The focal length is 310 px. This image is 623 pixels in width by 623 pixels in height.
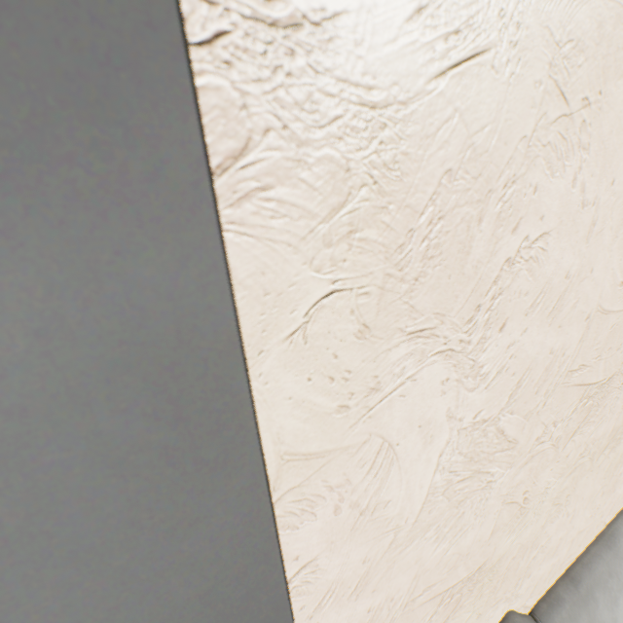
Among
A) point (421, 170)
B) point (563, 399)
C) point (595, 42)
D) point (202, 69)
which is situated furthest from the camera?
point (563, 399)

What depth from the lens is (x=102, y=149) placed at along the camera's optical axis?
0.72ft

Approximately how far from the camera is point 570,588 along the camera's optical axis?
111 centimetres

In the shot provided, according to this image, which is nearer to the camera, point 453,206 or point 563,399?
point 453,206

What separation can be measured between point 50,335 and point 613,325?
1.23 m

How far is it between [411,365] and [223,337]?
0.32 meters

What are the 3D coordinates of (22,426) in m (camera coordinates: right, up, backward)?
(-0.23, -0.09, -0.25)

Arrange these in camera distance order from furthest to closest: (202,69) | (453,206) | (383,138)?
(453,206)
(383,138)
(202,69)

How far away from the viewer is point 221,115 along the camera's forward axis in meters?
0.27

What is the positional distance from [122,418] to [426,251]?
41 centimetres

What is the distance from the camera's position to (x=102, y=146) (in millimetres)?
219

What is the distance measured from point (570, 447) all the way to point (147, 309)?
132 centimetres

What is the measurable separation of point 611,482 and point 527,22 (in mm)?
1959

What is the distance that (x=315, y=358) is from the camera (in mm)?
405

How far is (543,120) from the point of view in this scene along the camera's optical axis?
48 centimetres

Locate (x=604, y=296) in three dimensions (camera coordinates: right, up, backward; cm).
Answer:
(74, 4, -78)

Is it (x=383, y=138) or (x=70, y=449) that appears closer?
(x=70, y=449)

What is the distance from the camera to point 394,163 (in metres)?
0.37

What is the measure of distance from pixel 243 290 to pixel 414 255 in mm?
244

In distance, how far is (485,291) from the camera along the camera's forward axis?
1.76 feet

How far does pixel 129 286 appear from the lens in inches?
10.0

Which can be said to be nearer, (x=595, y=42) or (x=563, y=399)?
(x=595, y=42)

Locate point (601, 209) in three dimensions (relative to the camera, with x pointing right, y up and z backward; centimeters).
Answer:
(60, 21, -64)
